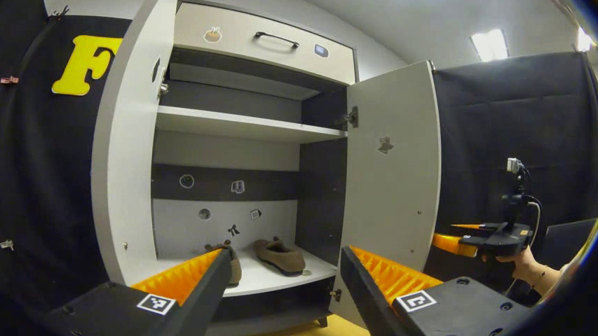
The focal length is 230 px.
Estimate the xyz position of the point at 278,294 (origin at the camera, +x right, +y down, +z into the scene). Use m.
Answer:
(-0.065, 0.536, 0.707)

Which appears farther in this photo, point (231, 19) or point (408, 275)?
point (231, 19)

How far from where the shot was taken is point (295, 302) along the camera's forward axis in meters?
0.652

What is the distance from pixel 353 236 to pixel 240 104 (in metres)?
0.576

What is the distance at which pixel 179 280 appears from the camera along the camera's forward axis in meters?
0.097

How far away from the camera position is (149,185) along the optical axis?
33.5cm

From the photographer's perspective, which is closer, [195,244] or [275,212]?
[195,244]

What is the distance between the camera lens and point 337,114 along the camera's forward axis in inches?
24.33

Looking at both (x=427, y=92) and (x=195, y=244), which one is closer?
(x=427, y=92)

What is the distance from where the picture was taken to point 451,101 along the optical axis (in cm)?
77.3

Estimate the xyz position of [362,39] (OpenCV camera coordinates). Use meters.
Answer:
(0.721, -1.546, 1.974)

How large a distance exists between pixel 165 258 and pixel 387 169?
2.224 feet

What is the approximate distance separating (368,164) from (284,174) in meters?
0.367

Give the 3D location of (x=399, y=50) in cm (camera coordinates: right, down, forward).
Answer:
(127.8, -158.6, 219.4)

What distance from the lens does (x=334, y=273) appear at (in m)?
0.579

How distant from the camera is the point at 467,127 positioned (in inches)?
28.39

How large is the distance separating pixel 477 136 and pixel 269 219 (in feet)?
2.948

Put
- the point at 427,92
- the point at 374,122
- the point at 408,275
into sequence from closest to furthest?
the point at 408,275 → the point at 427,92 → the point at 374,122

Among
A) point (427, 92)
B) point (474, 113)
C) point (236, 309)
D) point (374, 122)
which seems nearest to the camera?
point (427, 92)

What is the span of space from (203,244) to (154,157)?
35.4 centimetres

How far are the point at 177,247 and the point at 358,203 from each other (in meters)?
0.574

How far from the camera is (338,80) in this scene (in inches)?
21.92

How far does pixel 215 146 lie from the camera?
2.225 feet
